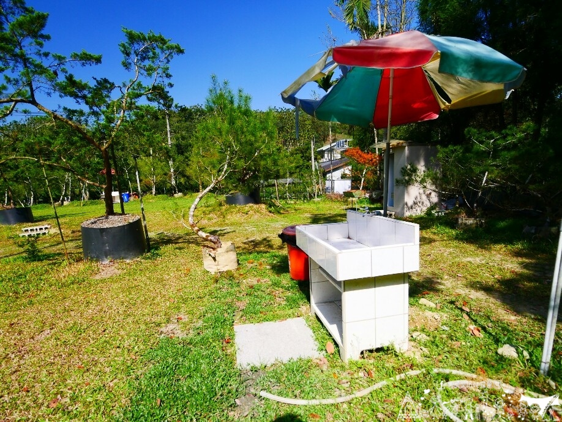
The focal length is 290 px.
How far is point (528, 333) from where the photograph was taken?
280 centimetres

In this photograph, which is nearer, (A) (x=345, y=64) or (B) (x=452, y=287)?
(A) (x=345, y=64)

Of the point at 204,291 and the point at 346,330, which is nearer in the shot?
the point at 346,330

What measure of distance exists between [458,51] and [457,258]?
443 cm

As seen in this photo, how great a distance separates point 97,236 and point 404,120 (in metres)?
5.64

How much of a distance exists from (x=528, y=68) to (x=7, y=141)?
474 inches

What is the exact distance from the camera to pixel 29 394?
233cm

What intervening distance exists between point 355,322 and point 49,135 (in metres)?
6.60

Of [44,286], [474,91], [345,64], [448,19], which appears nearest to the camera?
[345,64]

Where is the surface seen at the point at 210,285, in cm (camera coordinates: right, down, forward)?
(-108, 114, 445)

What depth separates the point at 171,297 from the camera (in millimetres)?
4059

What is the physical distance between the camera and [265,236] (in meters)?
8.17

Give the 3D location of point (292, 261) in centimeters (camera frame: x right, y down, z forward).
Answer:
(18, 74, 428)

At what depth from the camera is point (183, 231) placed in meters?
9.06

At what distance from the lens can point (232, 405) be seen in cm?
211

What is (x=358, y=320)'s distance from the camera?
94.9 inches

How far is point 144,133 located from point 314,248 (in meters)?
5.10

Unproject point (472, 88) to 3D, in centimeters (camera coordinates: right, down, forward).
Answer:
(189, -121, 285)

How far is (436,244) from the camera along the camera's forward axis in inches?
246

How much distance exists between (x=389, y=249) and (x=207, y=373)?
71.7 inches

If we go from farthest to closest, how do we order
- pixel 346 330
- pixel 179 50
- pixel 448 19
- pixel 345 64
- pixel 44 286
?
1. pixel 448 19
2. pixel 179 50
3. pixel 44 286
4. pixel 346 330
5. pixel 345 64

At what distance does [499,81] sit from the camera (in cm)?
196
